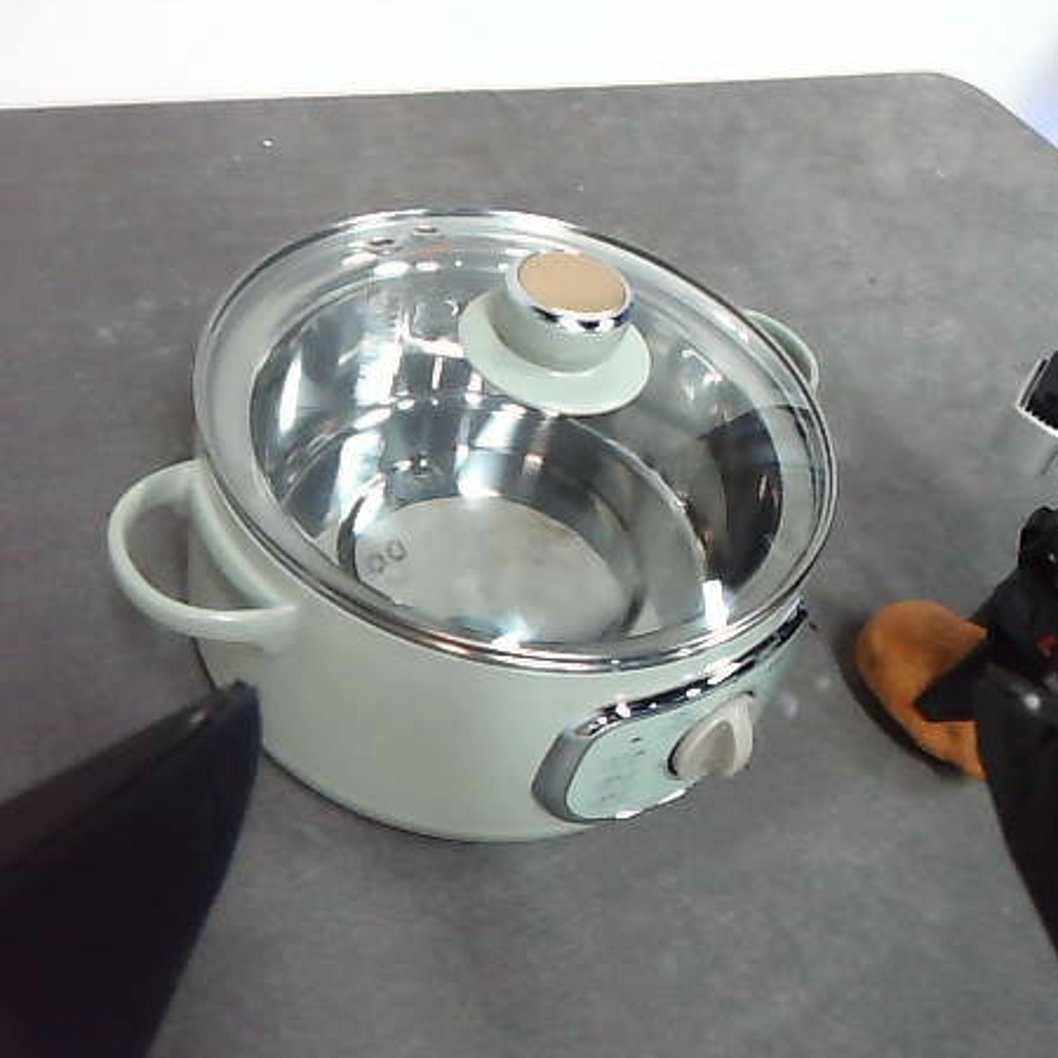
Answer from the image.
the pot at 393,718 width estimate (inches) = 9.0
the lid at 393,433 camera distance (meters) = 0.484
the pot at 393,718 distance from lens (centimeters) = 34.6
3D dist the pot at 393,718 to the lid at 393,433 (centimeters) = 17.3
